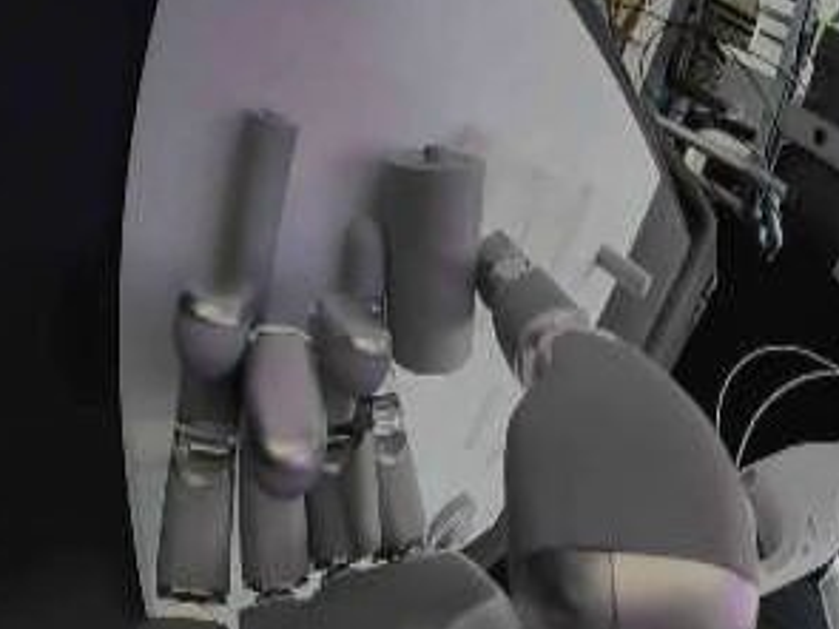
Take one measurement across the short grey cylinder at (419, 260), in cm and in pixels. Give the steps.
Actual span ≈ 2.9 cm
Opposite edges: (388, 260), (476, 260)
Span in pixels = 476 − 388 = 88 px
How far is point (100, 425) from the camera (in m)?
0.093
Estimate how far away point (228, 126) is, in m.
0.086
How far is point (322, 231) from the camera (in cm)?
12.1
